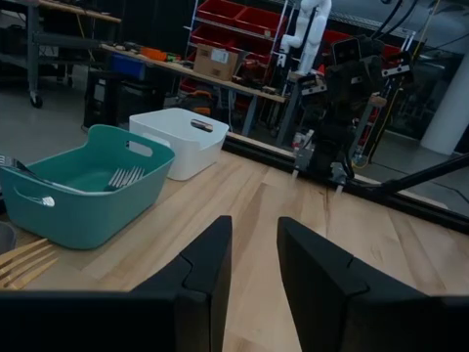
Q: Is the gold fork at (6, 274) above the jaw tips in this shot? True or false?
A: False.
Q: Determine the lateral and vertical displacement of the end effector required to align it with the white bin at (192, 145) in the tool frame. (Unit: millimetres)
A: It's 76 millimetres left and 75 millimetres down.
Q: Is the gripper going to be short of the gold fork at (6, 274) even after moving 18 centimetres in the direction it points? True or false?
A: false
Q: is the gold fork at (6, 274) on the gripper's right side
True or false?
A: false
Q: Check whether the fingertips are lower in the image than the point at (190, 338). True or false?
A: False.
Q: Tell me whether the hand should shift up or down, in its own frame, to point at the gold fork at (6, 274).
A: Move down.
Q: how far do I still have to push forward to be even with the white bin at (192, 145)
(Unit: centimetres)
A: The white bin at (192, 145) is 43.2 centimetres ahead.
